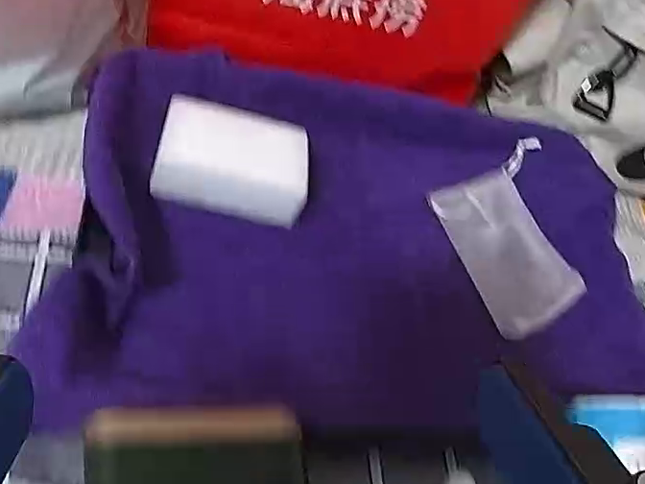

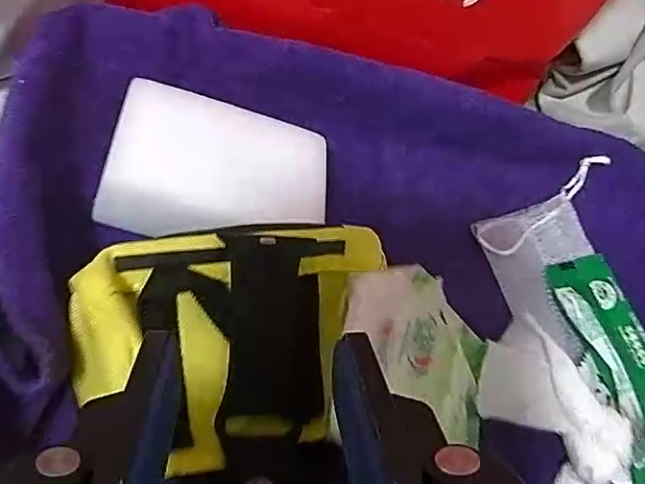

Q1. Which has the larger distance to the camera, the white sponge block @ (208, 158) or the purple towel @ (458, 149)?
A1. The purple towel

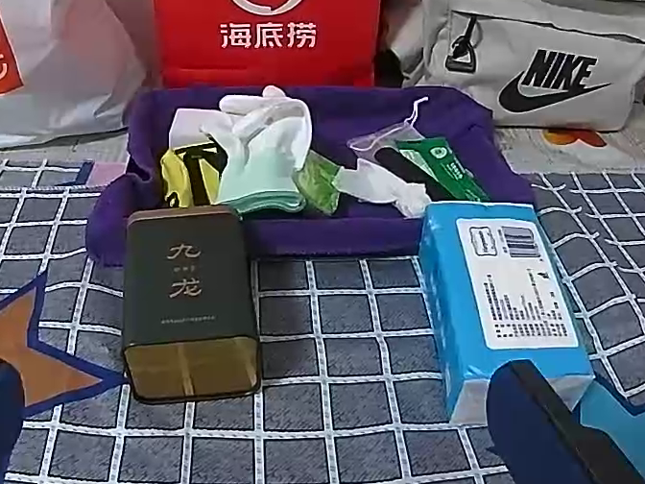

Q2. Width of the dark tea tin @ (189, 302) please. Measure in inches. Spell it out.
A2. Three inches

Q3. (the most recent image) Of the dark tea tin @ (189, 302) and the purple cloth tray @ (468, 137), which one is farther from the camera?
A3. The purple cloth tray

